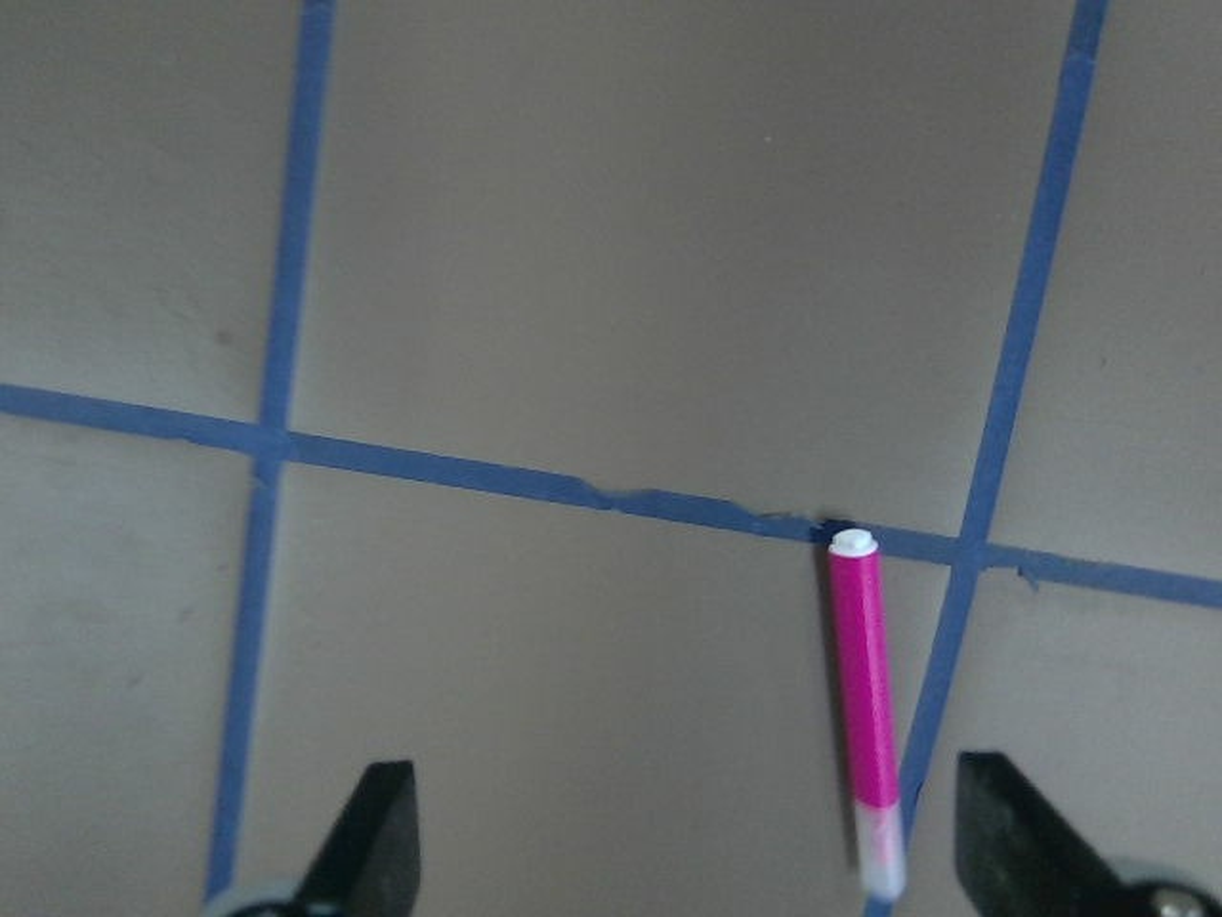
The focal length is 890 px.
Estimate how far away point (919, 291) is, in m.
0.289
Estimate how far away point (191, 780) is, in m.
0.317
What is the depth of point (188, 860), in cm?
32.3
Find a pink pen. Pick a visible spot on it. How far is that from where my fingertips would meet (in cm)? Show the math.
Where the fingertips would meet: at (680, 778), depth: about 16.0 cm
Pink pen: at (854, 549), depth: about 29.1 cm
Ahead = object depth - fingertip depth = 29.1 - 16.0 = 13.1 cm
Right of the fingertips: about 6.7 cm
Down from the fingertips: about -2.8 cm
Total distance = sqrt(ahead^2 + right^2 + down^2) = sqrt(13.1^2 + 6.7^2 + (-2.8)^2) = 15.0 cm
